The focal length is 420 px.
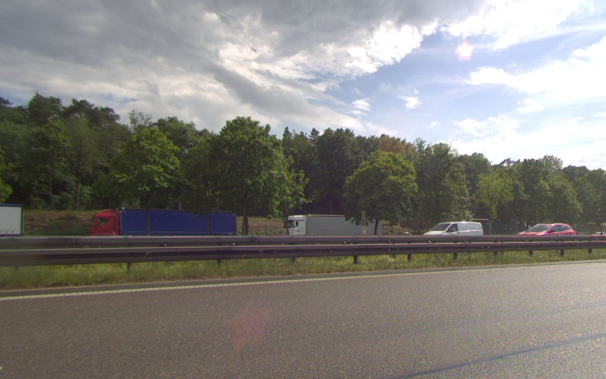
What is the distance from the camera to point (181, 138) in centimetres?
6300

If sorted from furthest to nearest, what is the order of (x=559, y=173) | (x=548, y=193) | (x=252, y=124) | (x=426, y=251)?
1. (x=559, y=173)
2. (x=548, y=193)
3. (x=252, y=124)
4. (x=426, y=251)

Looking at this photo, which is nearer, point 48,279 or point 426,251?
point 48,279

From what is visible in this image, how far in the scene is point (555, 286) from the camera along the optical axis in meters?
8.63

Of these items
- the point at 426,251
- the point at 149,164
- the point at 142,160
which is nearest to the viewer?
the point at 426,251

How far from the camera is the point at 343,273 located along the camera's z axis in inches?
441

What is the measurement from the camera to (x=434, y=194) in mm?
50455

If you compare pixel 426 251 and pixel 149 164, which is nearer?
pixel 426 251

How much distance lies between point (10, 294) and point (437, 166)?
51.7 meters

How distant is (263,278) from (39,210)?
202ft

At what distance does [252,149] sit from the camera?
1535 inches

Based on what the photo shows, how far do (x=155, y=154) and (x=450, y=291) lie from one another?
30670mm

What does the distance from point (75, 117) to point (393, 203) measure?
51.0m

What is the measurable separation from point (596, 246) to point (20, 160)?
6778 cm

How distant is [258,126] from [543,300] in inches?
1343

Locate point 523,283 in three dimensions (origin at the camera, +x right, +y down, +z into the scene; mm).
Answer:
(5022, 2059, 9157)

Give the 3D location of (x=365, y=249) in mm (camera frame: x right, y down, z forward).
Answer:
(1826, 1677, 12179)

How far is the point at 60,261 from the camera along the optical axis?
9019mm

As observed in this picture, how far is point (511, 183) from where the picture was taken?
6074 centimetres

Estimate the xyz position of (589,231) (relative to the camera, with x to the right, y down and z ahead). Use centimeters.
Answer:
(1507, 207, 2093)

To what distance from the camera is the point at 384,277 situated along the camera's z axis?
9822 mm

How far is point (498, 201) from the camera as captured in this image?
63.6m

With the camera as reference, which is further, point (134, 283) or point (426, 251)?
point (426, 251)
